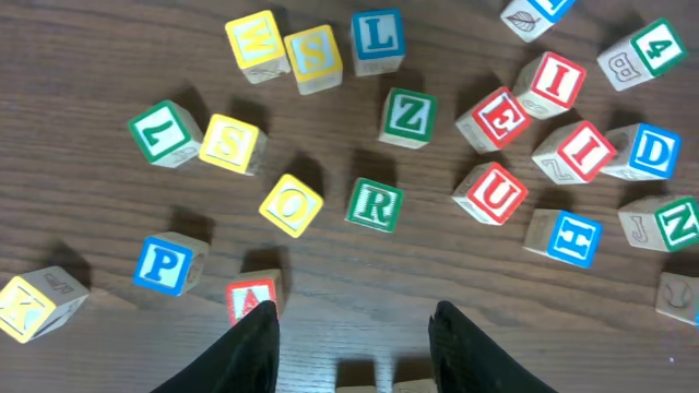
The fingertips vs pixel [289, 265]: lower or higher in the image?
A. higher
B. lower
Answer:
B
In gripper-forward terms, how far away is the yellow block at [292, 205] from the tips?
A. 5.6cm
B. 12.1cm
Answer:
B
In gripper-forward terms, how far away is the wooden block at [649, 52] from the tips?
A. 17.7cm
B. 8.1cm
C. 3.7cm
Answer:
A
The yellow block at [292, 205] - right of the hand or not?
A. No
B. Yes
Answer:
A
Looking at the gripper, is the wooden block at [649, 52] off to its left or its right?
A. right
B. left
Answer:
A
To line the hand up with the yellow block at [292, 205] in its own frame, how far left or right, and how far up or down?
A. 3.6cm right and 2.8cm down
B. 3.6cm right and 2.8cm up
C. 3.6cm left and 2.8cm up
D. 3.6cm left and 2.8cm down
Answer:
D
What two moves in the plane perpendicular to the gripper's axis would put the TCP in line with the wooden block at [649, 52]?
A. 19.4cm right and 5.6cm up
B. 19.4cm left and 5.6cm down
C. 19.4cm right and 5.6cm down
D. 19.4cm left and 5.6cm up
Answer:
A
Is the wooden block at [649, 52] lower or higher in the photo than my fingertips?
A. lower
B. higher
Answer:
B
